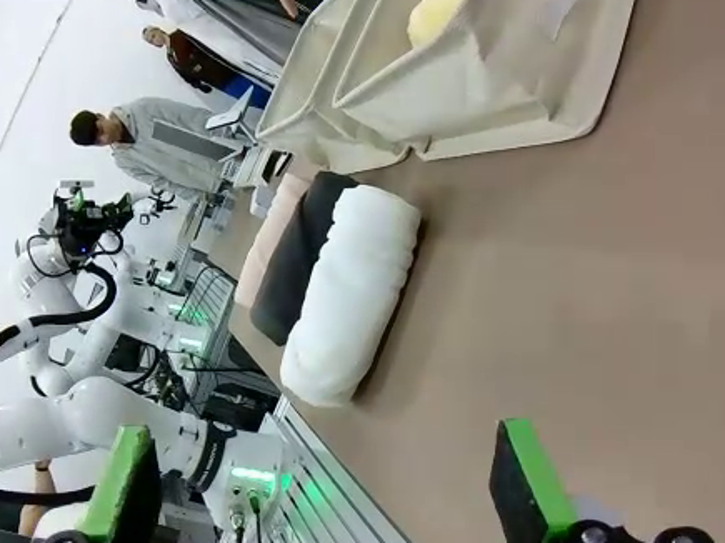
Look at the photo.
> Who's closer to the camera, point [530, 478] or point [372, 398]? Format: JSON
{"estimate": "point [530, 478]"}
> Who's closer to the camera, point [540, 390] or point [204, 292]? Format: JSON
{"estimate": "point [540, 390]"}
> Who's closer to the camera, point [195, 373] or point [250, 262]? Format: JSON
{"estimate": "point [250, 262]"}
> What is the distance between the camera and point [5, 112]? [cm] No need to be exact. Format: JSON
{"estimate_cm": 450}
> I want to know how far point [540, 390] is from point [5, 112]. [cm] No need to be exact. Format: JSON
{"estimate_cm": 543}
